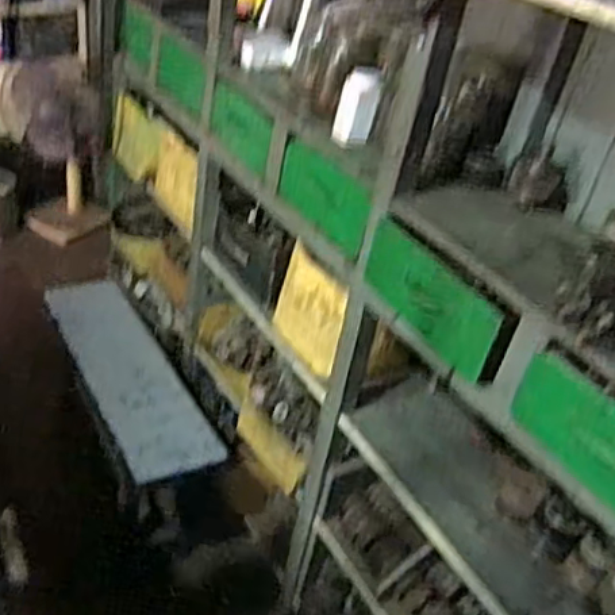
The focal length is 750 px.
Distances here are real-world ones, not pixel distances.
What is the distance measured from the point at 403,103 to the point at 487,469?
659 millimetres

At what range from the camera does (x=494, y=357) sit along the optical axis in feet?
3.414

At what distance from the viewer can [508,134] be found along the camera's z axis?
1266mm

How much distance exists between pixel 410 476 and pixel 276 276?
532 mm

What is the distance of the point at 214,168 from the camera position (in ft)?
5.806

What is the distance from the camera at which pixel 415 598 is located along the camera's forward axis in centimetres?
140.5

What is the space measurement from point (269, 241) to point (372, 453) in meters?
0.602

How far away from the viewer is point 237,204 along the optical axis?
5.874 ft

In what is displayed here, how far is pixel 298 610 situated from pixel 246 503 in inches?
12.45

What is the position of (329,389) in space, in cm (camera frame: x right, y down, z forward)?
(3.0, 15.7, 141.8)

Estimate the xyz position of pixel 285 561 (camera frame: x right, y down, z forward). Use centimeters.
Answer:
(-6.0, 60.0, 175.4)

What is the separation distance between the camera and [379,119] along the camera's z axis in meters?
1.340

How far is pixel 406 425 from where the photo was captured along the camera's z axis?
4.697 feet

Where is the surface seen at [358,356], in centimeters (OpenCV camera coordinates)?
(8.0, 9.0, 136.7)

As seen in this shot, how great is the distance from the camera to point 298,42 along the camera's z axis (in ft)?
5.269

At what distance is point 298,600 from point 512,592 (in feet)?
2.353

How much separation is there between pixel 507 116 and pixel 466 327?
0.387 m

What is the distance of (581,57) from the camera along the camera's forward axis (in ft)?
3.927
